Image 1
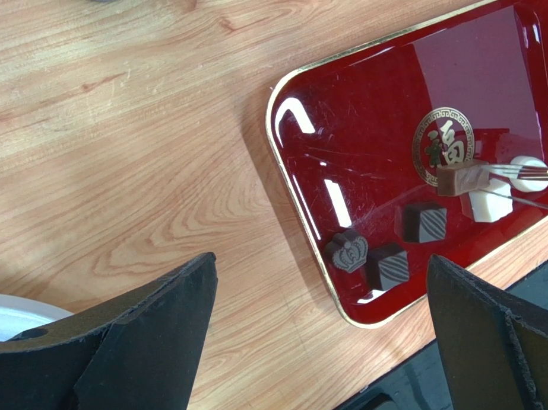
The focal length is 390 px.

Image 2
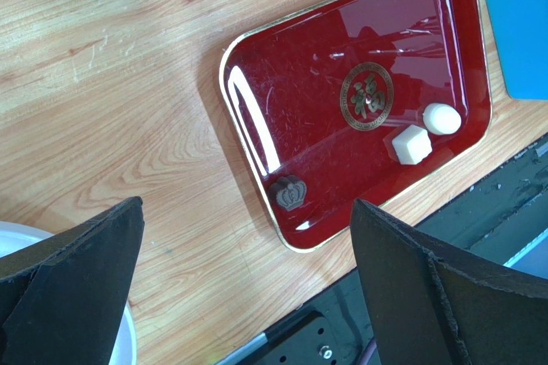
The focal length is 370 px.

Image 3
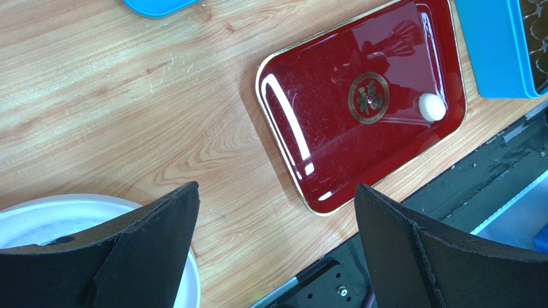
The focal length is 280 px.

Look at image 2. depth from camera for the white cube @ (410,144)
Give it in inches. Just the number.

12.1

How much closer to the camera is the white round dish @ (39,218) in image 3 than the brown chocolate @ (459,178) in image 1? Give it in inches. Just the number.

2.7

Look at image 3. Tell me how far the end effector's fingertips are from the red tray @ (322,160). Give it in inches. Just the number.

5.9

